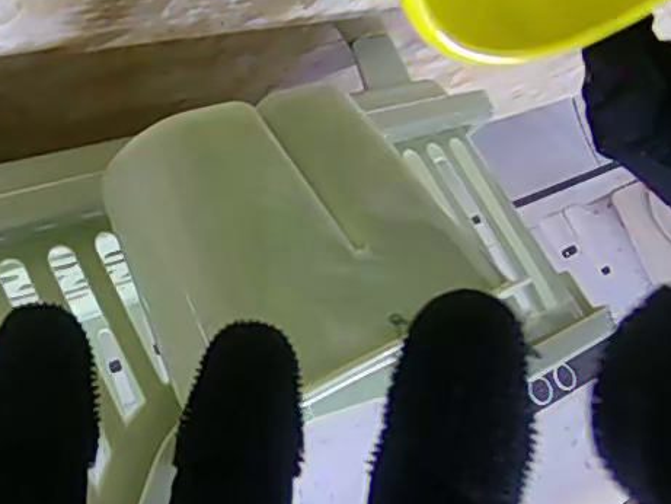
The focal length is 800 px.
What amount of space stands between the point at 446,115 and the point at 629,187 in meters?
0.74

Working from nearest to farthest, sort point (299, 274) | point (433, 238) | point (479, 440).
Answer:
point (479, 440) → point (299, 274) → point (433, 238)

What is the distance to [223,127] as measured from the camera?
263mm

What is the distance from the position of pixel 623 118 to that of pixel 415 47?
26.6 centimetres

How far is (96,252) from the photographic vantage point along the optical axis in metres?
0.28

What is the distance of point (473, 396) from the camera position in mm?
100

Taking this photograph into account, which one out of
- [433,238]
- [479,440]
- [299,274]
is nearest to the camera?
[479,440]

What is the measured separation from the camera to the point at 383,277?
0.26 m

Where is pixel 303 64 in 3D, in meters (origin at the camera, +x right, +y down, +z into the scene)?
(-0.020, -0.098, 0.442)

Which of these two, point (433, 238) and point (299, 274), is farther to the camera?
point (433, 238)

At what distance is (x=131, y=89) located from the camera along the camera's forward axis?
14.16 inches

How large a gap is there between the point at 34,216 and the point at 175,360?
0.08 meters

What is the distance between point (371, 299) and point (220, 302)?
5.0 cm

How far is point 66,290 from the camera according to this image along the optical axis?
27.1 centimetres

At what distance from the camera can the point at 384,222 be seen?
27.7cm

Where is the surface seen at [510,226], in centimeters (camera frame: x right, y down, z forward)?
(8.6, -1.1, 44.2)

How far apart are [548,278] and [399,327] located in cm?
19.6

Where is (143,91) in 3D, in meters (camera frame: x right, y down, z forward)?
(-0.089, -0.074, 0.369)

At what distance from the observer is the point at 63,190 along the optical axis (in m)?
0.28

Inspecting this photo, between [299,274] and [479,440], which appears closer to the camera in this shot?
[479,440]

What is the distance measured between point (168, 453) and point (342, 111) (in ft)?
0.45

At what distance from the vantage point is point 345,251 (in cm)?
26.1
